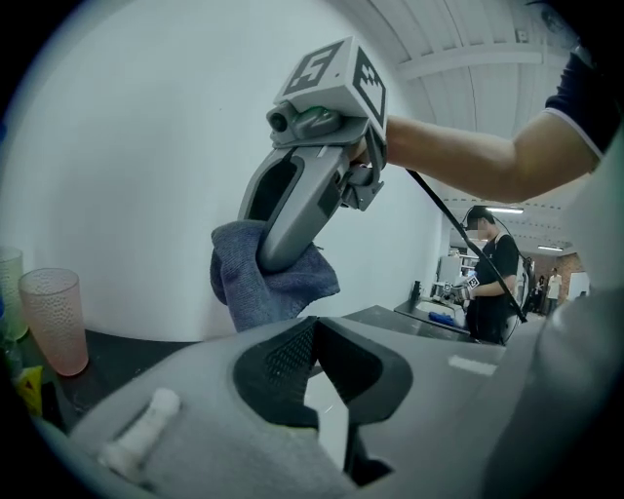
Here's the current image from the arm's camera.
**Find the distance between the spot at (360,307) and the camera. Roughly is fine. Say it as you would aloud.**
Forty-seven centimetres

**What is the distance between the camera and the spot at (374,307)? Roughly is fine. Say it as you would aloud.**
Forty-nine centimetres

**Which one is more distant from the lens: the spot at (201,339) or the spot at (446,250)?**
The spot at (446,250)

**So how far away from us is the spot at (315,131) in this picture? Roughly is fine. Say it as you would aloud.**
Eleven centimetres

